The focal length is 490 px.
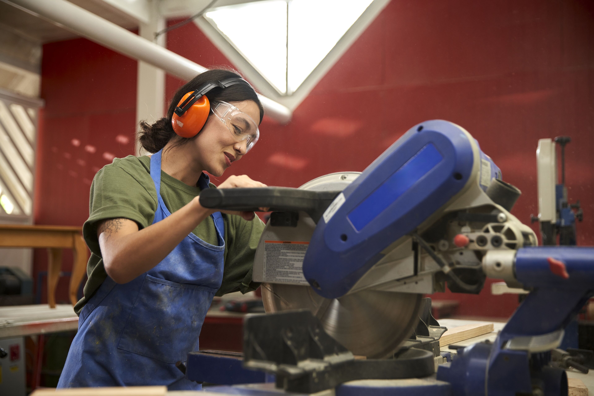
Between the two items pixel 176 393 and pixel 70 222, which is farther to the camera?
pixel 70 222

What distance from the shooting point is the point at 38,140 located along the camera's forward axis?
258 inches

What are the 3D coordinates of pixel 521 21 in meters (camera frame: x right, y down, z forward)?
(1.92, -1.51, 4.17)

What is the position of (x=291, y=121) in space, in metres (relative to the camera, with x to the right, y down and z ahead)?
(-0.05, -0.69, 4.39)

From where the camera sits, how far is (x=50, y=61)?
6484 millimetres

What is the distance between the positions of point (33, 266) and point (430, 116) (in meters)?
5.39

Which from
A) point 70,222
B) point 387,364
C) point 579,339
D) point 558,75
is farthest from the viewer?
point 70,222

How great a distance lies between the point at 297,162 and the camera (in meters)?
4.52

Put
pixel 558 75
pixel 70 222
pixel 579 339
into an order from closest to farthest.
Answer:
pixel 579 339 → pixel 558 75 → pixel 70 222

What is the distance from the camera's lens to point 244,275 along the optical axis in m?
1.42

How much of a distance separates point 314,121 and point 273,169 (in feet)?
2.05

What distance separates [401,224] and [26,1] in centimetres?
219

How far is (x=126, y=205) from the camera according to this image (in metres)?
1.11

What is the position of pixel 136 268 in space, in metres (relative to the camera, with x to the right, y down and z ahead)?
(-0.35, 0.15, 1.06)

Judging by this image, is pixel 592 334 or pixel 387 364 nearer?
pixel 387 364

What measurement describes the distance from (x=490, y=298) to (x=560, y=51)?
2142 mm

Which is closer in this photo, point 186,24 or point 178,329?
point 178,329

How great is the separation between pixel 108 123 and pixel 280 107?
284 cm

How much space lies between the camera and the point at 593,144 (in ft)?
12.7

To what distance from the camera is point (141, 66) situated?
4566 millimetres

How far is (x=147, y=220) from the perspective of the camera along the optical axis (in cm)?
119

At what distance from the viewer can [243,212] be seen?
45.9 inches

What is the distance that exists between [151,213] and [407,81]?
3.76 metres
